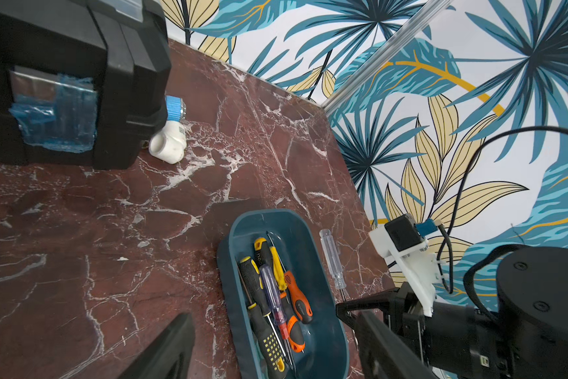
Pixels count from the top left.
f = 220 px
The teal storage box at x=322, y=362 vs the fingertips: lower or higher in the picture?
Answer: The teal storage box at x=322, y=362 is lower in the picture.
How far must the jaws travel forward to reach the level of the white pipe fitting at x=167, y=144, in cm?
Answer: 23.7 cm in the pointing direction.
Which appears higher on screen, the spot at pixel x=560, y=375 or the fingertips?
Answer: In the shot, the fingertips appear higher than the spot at pixel x=560, y=375.
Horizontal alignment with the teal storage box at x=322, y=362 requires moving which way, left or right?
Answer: I'm going with right.
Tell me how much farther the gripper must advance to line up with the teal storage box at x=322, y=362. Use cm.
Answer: 13.4 cm from the fingertips.
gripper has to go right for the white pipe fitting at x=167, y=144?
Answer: no
